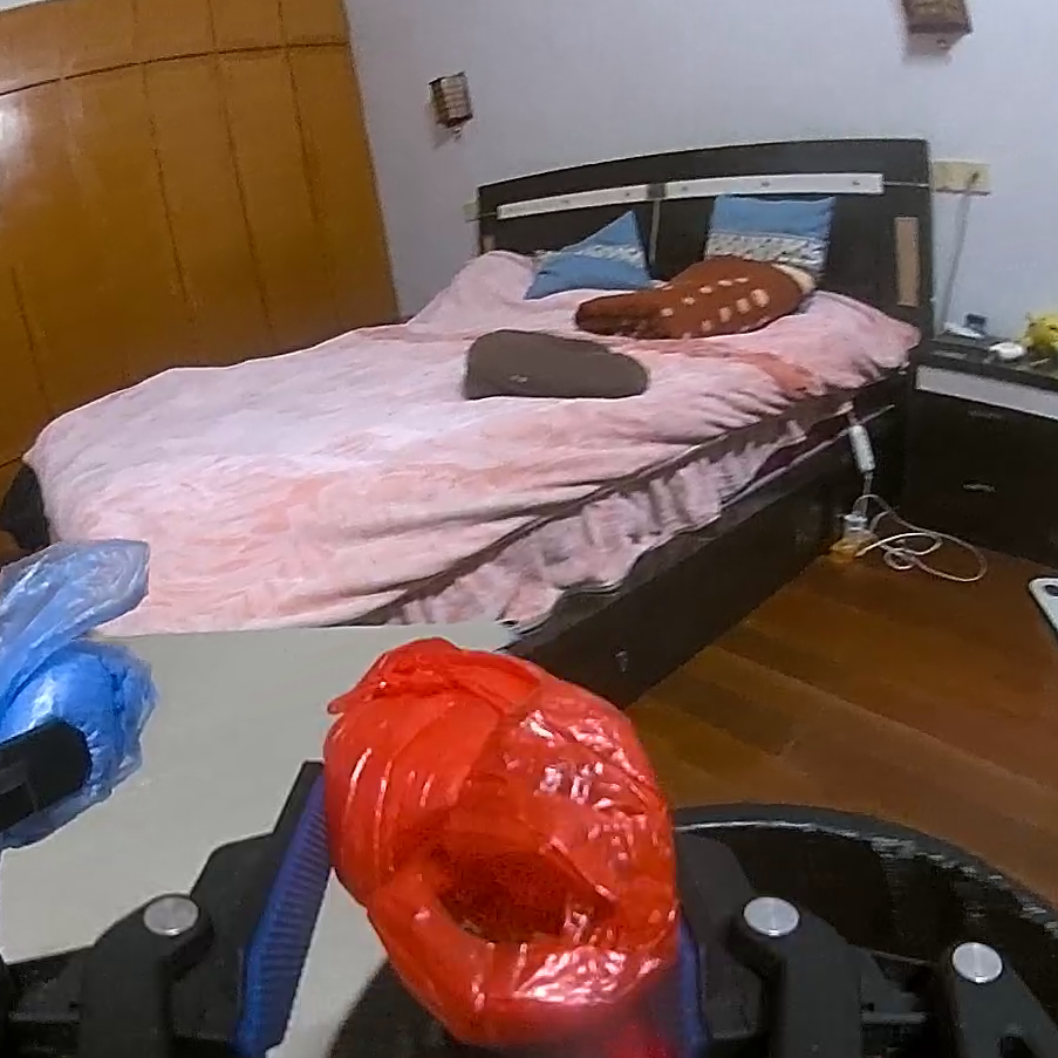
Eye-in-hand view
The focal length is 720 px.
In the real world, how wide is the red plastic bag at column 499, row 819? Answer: I'd say 4.7 cm.
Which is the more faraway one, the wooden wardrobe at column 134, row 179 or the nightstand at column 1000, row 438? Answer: The wooden wardrobe, it's more distant.
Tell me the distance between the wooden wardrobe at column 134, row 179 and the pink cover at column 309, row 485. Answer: Around 277.5 cm.
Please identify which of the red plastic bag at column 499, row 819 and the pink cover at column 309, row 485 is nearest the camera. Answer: That would be the red plastic bag.
